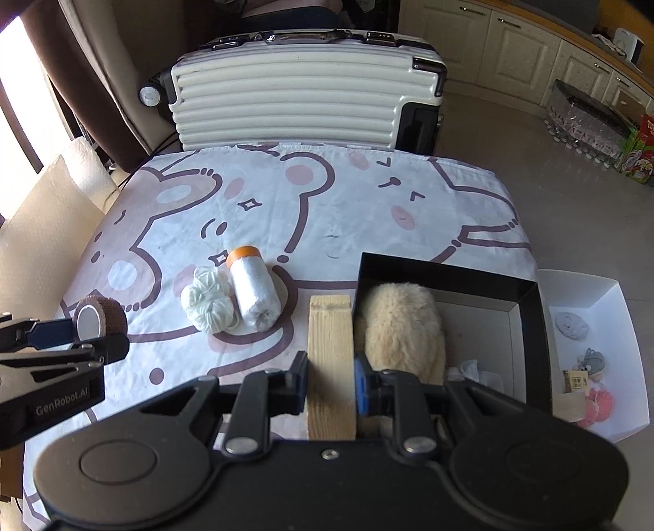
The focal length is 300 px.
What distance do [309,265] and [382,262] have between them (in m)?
0.10

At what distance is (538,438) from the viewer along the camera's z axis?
44 mm

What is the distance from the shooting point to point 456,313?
314mm

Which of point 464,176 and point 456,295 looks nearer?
point 456,295

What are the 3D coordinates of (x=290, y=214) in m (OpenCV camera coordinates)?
(-0.059, -0.073, 0.411)

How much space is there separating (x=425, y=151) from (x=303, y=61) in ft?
0.90

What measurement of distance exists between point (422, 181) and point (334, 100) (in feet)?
0.65

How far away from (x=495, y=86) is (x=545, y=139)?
34.8 centimetres

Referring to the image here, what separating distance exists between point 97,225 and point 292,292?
404mm

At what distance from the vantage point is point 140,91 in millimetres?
388

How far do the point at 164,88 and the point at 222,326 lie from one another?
441mm

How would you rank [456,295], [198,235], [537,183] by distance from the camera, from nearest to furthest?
1. [456,295]
2. [198,235]
3. [537,183]

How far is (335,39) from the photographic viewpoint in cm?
39.0

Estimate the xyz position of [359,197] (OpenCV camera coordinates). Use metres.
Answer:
(0.039, -0.102, 0.431)

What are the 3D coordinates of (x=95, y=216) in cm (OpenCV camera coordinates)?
(-44.1, -9.3, 41.5)

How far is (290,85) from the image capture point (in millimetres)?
411

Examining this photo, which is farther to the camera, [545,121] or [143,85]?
[545,121]

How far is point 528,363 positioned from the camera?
0.25 meters

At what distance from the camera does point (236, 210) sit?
416 mm

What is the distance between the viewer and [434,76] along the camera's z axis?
374mm

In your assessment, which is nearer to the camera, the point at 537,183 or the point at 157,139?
the point at 157,139

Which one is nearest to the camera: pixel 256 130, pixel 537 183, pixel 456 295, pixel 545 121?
pixel 456 295

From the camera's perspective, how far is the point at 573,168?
2.728ft
